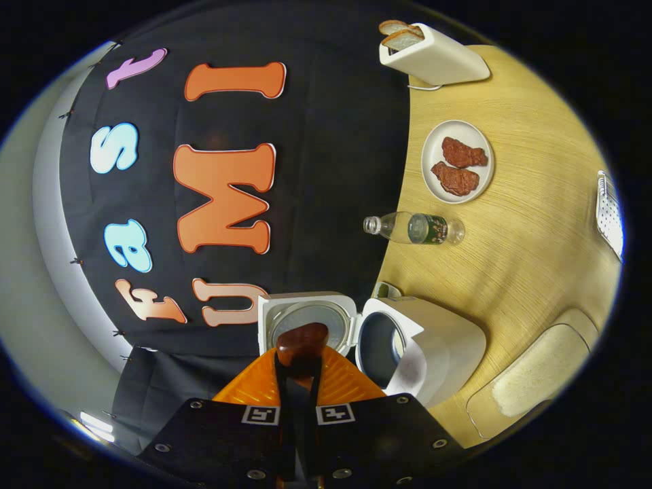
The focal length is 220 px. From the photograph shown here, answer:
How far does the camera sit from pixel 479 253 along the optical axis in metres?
0.352

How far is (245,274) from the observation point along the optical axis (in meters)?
0.698

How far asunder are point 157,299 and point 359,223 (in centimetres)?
87.2

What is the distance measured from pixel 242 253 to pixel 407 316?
529mm

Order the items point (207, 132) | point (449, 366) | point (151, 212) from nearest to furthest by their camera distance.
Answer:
1. point (449, 366)
2. point (207, 132)
3. point (151, 212)

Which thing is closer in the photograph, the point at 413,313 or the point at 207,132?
the point at 413,313

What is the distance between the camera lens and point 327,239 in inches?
27.75

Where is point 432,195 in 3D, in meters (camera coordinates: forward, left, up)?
(0.491, -0.271, 0.137)

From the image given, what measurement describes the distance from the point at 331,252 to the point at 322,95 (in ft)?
1.878

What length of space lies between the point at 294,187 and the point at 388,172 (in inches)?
11.97

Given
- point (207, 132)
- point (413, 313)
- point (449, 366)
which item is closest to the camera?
point (449, 366)

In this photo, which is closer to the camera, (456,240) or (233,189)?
(456,240)

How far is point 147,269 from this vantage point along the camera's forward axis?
23.88 inches

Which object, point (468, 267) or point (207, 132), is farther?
point (207, 132)

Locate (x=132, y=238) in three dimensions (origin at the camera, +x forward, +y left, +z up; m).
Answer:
(0.540, 0.670, 0.029)

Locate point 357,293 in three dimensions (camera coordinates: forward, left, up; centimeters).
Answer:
(85.5, -13.1, -22.4)

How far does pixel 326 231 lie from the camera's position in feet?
2.266

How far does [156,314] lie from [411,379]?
1.018 metres

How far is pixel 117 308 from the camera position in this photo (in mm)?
652

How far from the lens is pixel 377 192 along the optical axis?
0.668 metres

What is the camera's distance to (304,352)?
98 millimetres

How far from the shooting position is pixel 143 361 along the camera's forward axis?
0.722 metres

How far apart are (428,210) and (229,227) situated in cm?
56.2
